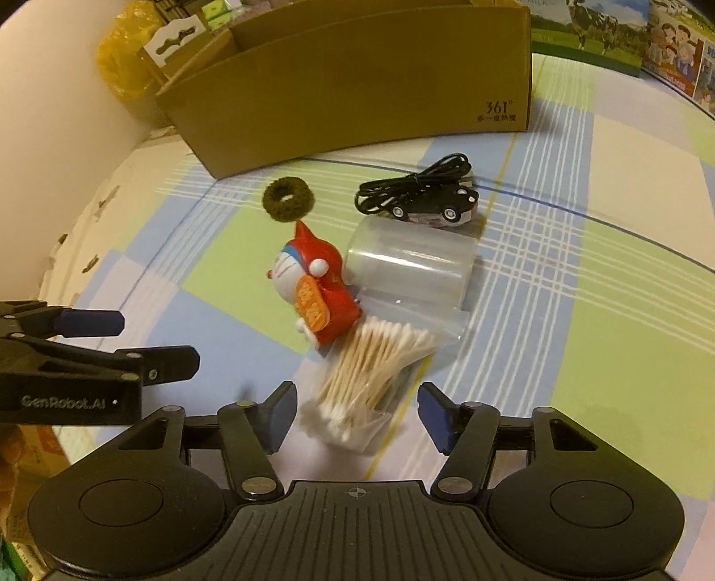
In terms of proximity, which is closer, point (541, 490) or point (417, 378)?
point (541, 490)

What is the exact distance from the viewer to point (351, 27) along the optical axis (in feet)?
0.59

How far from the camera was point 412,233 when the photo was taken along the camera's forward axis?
0.20 meters

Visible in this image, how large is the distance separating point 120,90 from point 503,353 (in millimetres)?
1686

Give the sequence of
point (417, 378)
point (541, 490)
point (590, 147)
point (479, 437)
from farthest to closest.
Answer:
point (590, 147) → point (417, 378) → point (479, 437) → point (541, 490)

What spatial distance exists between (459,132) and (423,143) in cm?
3.6

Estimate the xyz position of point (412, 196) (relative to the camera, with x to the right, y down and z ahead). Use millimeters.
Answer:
(39, -80, 227)

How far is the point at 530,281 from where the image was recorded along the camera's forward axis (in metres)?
0.19

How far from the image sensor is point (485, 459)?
6.5 cm

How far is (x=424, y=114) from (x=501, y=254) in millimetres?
146

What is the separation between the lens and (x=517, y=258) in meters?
0.20

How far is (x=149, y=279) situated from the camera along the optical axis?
0.944 feet

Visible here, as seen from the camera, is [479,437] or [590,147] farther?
[590,147]

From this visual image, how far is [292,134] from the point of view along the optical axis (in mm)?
279

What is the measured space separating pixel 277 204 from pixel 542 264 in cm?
20.9

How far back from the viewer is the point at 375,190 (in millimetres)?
225

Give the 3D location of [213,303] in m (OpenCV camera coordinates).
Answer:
(-0.116, -0.004, 0.251)

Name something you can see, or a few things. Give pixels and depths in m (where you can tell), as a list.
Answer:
- clear tape roll (410, 263)
- black toy car (432, 208): 0.214 m
- coiled black cable (410, 184)
- dark green hair tie (288, 198)
- open cardboard box (357, 84): 0.229 m
